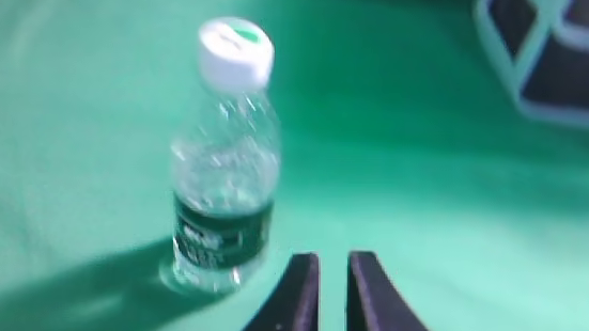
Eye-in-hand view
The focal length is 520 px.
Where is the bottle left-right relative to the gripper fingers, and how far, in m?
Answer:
Maybe 0.054 meters to the left.
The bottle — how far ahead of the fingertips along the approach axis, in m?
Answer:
0.144 meters more.
